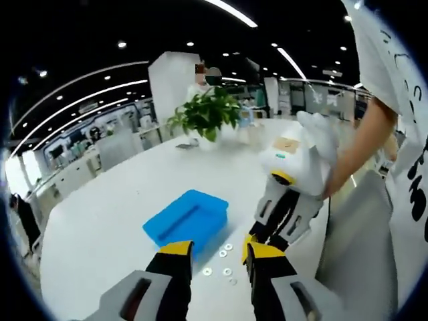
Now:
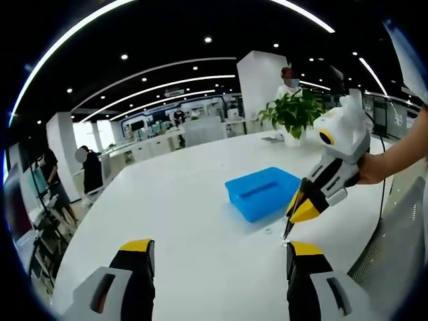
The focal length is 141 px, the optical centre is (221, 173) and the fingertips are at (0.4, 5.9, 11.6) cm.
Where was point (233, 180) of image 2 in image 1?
[150, 220]
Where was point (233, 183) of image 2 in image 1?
[150, 224]
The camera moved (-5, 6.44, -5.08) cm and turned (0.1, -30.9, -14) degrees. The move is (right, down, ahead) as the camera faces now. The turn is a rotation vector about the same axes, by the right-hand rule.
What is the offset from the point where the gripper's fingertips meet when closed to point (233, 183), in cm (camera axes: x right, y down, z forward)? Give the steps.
Match in image 1: (150, 224)
Lens distortion: too large to triangulate
Estimated depth ≈ 37.2 cm
Right of the camera ≈ 3.0 cm
Down from the camera ≈ 2.7 cm
Offset = (right, down, depth) − fingertips = (3.0, 2.7, 37.2) − (0.4, 5.9, 11.6) = (2.6, -3.2, 25.6) cm
If I closed now, would that point be between the fingertips? no
